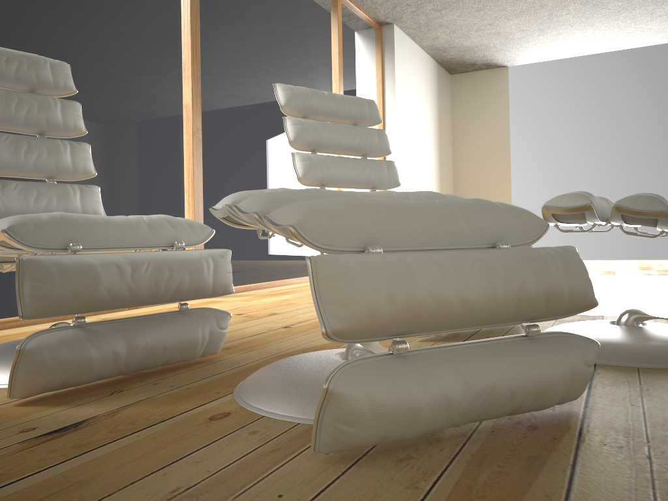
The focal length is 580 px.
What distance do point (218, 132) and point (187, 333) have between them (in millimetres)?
2220

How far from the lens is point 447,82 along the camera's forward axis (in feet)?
24.6

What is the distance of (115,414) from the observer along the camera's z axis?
1.09 meters

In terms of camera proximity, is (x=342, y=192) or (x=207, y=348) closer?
(x=342, y=192)

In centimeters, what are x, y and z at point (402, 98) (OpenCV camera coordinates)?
(71, -138, 594)

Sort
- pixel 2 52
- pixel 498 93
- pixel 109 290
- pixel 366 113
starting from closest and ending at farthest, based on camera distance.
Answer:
pixel 109 290, pixel 2 52, pixel 366 113, pixel 498 93

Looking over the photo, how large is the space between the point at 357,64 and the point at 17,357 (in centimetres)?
461

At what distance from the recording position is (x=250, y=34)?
3.78m

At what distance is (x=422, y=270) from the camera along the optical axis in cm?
86

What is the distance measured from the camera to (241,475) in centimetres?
80

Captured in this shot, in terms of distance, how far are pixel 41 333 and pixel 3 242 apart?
210 millimetres

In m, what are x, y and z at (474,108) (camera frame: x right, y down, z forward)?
(1.82, -1.62, 7.50)

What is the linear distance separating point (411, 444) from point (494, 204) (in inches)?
18.7

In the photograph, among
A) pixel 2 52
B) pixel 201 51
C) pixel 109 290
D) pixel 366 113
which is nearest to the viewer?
pixel 109 290

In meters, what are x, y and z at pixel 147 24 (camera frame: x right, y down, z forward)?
(-0.95, -1.07, 2.95)

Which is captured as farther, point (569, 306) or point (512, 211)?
point (512, 211)

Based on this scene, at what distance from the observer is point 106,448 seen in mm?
912

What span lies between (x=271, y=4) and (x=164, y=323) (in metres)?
3.18

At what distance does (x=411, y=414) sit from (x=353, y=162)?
1.68m

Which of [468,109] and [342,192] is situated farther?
[468,109]

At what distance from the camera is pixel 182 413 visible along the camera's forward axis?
3.56 feet

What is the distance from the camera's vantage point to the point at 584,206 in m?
1.44

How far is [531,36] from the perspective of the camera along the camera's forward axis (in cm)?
623
